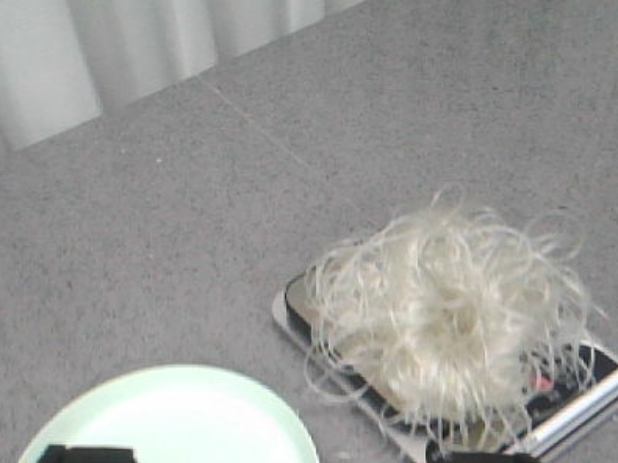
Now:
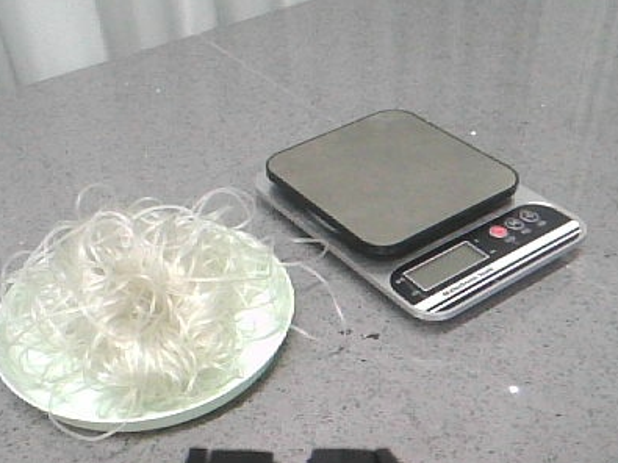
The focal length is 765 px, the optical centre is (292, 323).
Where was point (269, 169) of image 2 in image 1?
[287, 298]
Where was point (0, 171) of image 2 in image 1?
out of view
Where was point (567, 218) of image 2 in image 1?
[615, 364]
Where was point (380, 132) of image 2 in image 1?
hidden
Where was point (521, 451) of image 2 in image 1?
out of view
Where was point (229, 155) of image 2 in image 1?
[240, 254]
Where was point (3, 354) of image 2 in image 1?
out of view
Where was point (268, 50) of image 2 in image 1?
[275, 99]
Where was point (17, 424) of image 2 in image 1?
out of view
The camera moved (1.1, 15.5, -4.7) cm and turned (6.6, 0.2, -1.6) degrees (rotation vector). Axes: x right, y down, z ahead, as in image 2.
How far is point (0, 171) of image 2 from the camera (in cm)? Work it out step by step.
Same point in image 1: out of view, so can't triangulate
Depth ≈ 64.4 cm
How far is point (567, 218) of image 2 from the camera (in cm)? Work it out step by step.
Same point in image 1: (615, 364)
Lens distortion: small
Corrected for the turn = (615, 364) rotated by (-6.6, -0.2, 1.6) degrees = (614, 462)
Parallax in y = 462 - 218 = 244 px
Pixels from centre = 462 - 323 = 139 px
Depth = (focal length * move down - pixels from centre * move ahead) / parallax = (765 * 15.5 - 139 * (-4.7)) / 244 = (11857.5 - (-653.3)) / 244 = 12510.8 / 244 = 51.3 cm
